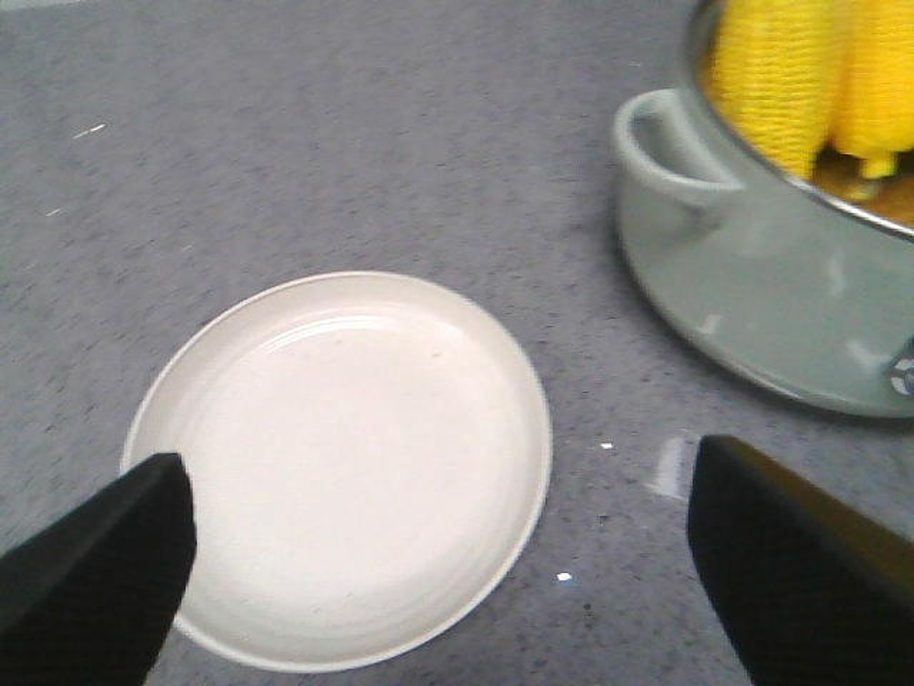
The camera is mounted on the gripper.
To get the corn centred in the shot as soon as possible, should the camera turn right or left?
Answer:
Right
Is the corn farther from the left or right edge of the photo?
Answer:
Left
